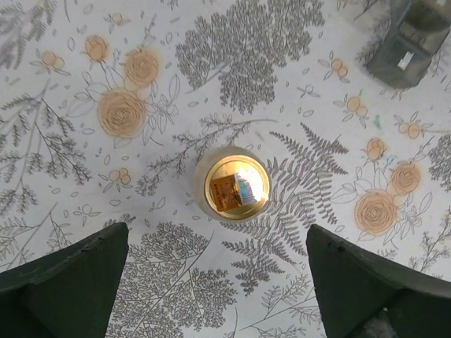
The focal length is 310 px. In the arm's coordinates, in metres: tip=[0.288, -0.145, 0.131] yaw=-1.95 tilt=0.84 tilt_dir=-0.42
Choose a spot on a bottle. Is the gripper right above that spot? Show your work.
Bottle: pixel (231, 177)
Going straight down, the gripper lands at: (213, 223)
Error right in the image ≈ 0.009 m
Error up in the image ≈ 0.026 m
Image right, in the arm's axes = (cos(yaw), sin(yaw)) = (cos(-1.95), sin(-1.95)) = (-0.370, -0.929)
Image up, in the arm's axes = (-sin(yaw), cos(yaw)) = (0.929, -0.370)
Move = error right × image right + error up × image up = 0.009 × (-0.370, -0.929) + 0.026 × (0.929, -0.370) = (0.021, -0.018) m
Goal = tip + move = (0.288, -0.145) + (0.021, -0.018) = (0.309, -0.163) m
Distance to move = √(0.021² + (-0.018)²) = 0.028 m
Lined up (within 0.02 m)? 0.028 ≥ 0.02, so no
